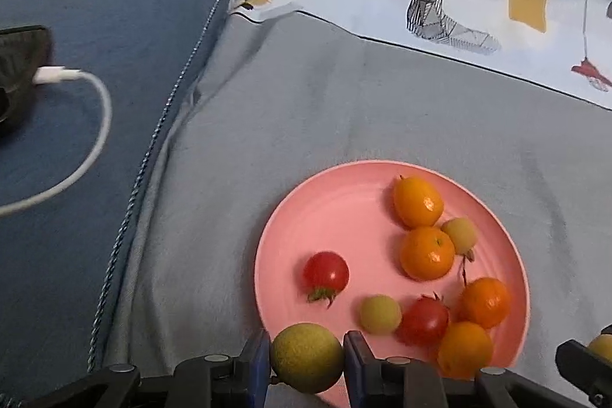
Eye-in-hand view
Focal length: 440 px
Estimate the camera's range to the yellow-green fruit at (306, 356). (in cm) 12.7 centimetres.
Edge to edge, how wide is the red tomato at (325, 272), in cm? 3.0 centimetres.
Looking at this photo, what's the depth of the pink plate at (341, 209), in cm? 32.5 centimetres.
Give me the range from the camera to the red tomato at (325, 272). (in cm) 27.9 centimetres.
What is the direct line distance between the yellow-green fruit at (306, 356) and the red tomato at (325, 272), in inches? 6.0 inches.
